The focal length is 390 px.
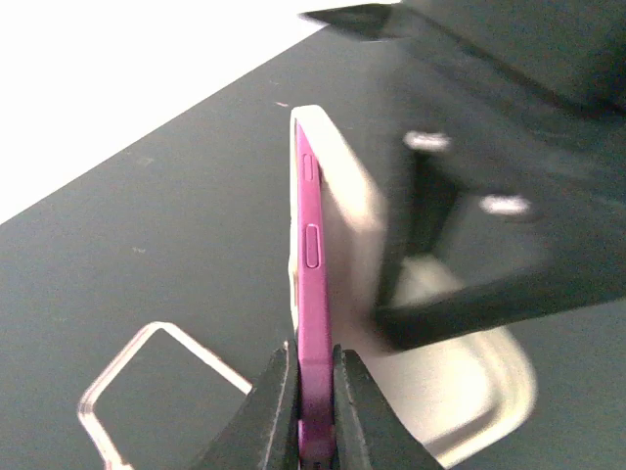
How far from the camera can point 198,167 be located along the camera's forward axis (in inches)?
16.49

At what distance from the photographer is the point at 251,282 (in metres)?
0.284

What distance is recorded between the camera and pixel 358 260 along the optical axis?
0.395ft

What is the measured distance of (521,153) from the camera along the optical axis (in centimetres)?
6.9

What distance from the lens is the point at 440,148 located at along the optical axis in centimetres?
9.0

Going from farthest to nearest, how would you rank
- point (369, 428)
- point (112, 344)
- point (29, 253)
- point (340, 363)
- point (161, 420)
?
point (29, 253) → point (112, 344) → point (161, 420) → point (340, 363) → point (369, 428)

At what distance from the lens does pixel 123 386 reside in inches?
10.35

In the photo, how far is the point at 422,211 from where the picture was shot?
0.104m

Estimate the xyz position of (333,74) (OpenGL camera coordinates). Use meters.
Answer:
(0.023, 0.194, -0.458)

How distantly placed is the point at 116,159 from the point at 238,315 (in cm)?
34.5

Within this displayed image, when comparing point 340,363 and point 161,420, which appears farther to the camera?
point 161,420

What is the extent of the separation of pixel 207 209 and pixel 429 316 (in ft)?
0.968

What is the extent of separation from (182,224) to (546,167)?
33.7 cm

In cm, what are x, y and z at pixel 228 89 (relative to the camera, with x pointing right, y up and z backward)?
(-11.8, 20.3, -52.6)

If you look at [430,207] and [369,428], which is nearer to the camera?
[369,428]

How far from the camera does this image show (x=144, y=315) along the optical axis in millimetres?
300

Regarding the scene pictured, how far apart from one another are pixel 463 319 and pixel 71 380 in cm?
29.6
